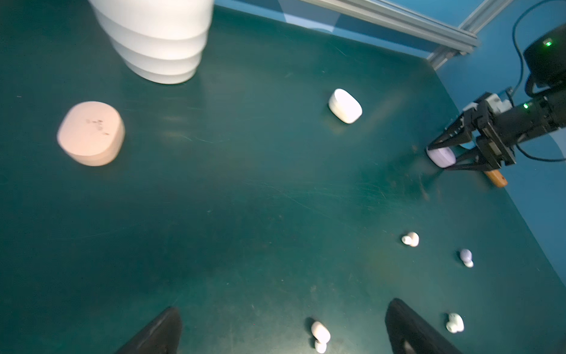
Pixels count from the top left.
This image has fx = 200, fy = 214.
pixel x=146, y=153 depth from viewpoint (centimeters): 22.8
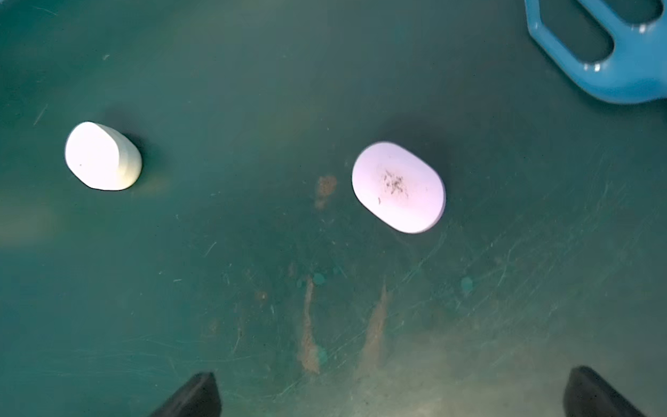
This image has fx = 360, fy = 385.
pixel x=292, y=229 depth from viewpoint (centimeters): 25.9
